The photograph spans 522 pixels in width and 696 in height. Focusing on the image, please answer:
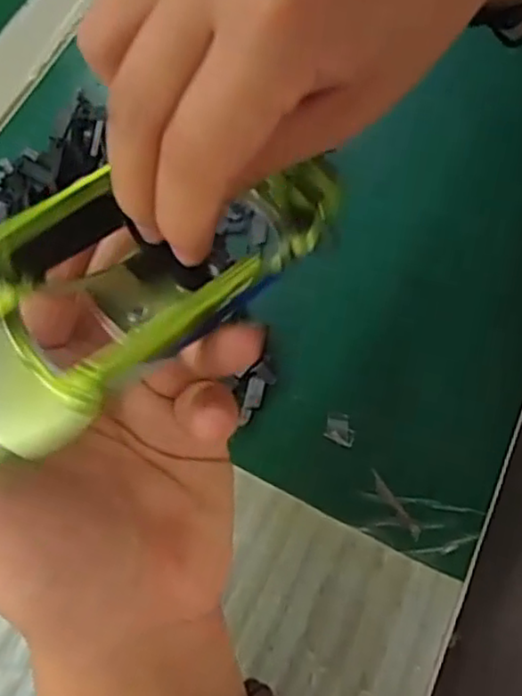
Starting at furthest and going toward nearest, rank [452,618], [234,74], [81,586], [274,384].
[274,384] → [452,618] → [81,586] → [234,74]

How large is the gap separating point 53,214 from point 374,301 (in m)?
0.166

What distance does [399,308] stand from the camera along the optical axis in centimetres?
30.3

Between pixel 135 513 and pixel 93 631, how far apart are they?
0.030 meters

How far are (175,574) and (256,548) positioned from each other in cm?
8.4

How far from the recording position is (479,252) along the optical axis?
0.307m

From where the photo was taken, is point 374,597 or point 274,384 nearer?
point 374,597

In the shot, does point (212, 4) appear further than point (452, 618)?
No

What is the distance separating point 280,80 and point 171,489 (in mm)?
123

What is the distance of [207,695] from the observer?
0.653ft

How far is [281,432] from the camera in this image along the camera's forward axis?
0.281 meters

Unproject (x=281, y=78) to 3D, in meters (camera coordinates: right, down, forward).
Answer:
(0.005, -0.060, 0.140)

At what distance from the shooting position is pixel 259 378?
0.955ft

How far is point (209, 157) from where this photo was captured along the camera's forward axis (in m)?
0.150

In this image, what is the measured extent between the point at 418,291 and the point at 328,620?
14.4 centimetres

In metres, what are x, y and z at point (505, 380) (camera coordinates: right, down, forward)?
(0.108, 0.013, 0.293)

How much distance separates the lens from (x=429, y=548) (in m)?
0.264

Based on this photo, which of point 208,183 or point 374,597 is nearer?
point 208,183

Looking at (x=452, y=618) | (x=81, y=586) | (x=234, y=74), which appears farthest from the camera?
(x=452, y=618)

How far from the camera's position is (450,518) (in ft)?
0.874

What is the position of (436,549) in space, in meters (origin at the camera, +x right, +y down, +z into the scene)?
(0.068, 0.076, 0.263)

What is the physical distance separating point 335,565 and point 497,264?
0.503 ft

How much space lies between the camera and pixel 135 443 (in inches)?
8.31
